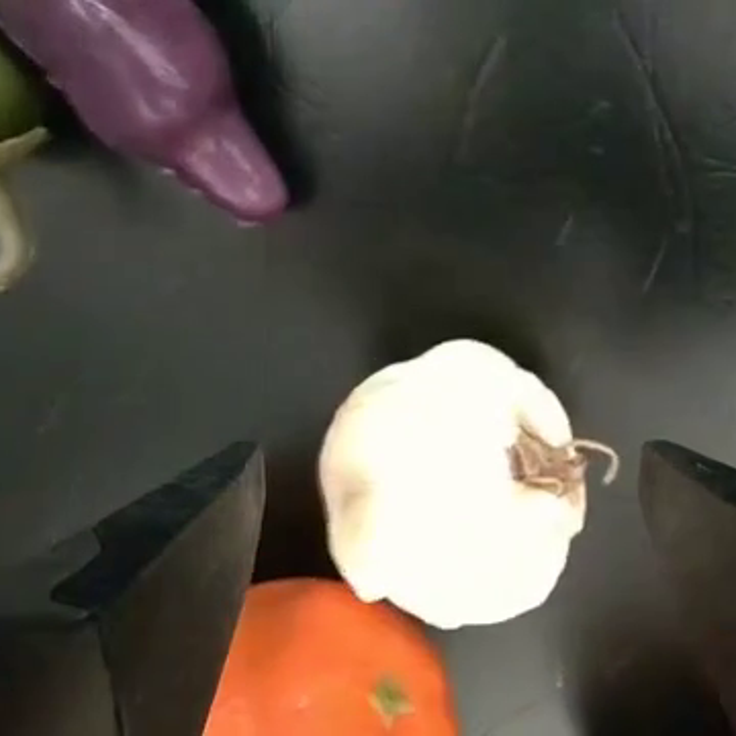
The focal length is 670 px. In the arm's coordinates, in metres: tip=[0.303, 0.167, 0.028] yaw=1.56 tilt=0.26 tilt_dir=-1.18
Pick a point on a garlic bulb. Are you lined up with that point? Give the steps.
Garlic bulb: pixel (452, 463)
Spot straight below the gripper: (469, 479)
Gap right in the picture ≈ -0.003 m
Gap up in the picture ≈ 0.005 m
Picture right, in the arm's axes = (cos(yaw), sin(yaw)) = (cos(1.56), sin(1.56)) = (0.011, 1.000)
Picture up, in the arm's axes = (-sin(yaw), cos(yaw)) = (-1.000, 0.011)
Move = gap right × picture right + gap up × picture up = -0.003 × (0.011, 1.000) + 0.005 × (-1.000, 0.011) = (-0.005, -0.003) m
New position = tip + move = (0.303, 0.167) + (-0.005, -0.003) = (0.298, 0.164) m
Distance to move = √((-0.005)² + (-0.003)²) = 0.006 m
Lined up (within 0.02 m)? 0.006 < 0.02, so yes
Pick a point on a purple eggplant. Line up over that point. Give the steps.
Purple eggplant: pixel (129, 54)
Spot straight below the gripper: (469, 479)
Gap right in the picture ≈ -0.053 m
Gap up in the picture ≈ 0.063 m
Picture right, in the arm's axes = (cos(yaw), sin(yaw)) = (cos(1.56), sin(1.56)) = (0.011, 1.000)
Picture up, in the arm's axes = (-sin(yaw), cos(yaw)) = (-1.000, 0.011)
Move = gap right × picture right + gap up × picture up = -0.053 × (0.011, 1.000) + 0.063 × (-1.000, 0.011) = (-0.064, -0.052) m
New position = tip + move = (0.303, 0.167) + (-0.064, -0.052) = (0.239, 0.115) m
Distance to move = √((-0.064)² + (-0.052)²) = 0.082 m
Lined up to begin with (within 0.02 m)? 0.082 ≥ 0.02, so no
